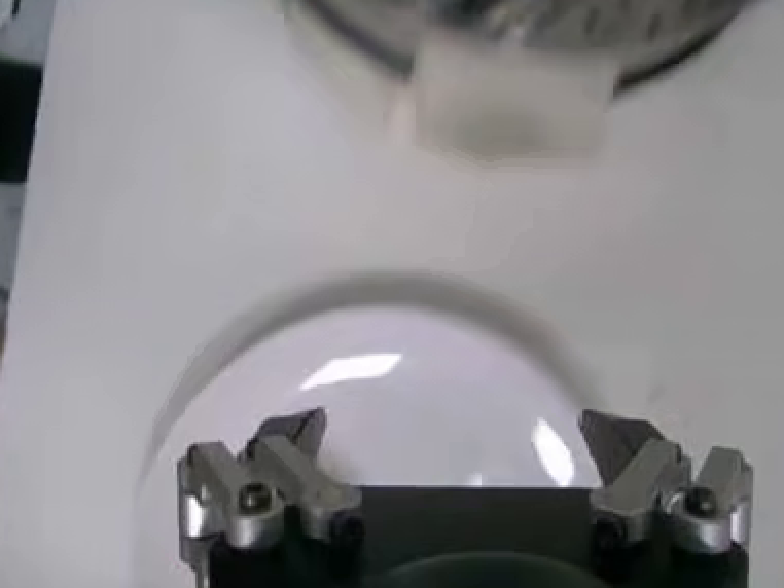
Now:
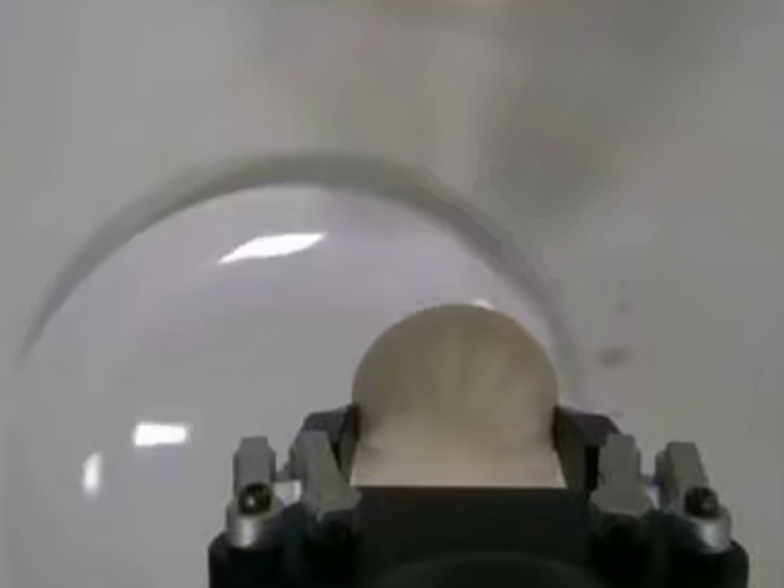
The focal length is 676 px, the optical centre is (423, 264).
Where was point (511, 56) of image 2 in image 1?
[552, 177]
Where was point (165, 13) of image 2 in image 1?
[253, 165]
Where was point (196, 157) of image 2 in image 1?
[283, 286]
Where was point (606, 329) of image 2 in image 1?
[654, 418]
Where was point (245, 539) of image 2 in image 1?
on the gripper
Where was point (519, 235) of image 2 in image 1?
[569, 336]
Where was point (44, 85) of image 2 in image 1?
[156, 234]
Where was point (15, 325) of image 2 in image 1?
[138, 441]
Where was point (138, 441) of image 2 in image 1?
hidden
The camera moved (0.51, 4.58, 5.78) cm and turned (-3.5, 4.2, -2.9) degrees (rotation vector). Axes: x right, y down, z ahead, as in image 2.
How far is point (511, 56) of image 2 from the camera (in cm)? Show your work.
Match in image 1: (552, 177)
Lens distortion: small
Without the rotation = (552, 177) rotated by (3.5, -4.2, 2.9) degrees = (507, 141)
Disparity in y = 141 - 56 = 85 px
Pixels from centre = 141 - 264 = -123 px
Depth = (focal length · move down - pixels from centre · move ahead) / disparity = (676 · 4.58 - (-123) · 5.78) / 85 = (3096.08 - (-710.94)) / 85 = 3807.02 / 85 = 44.8 cm
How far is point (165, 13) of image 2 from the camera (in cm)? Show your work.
Match in image 1: (253, 165)
Lens distortion: small
Without the rotation = (253, 165) rotated by (3.5, -4.2, 2.9) degrees = (203, 110)
Disparity in y = 110 - 13 = 97 px
Pixels from centre = 110 - 264 = -154 px
Depth = (focal length · move down - pixels from centre · move ahead) / disparity = (676 · 4.58 - (-154) · 5.78) / 97 = (3096.08 - (-890.12)) / 97 = 3986.2 / 97 = 41.1 cm
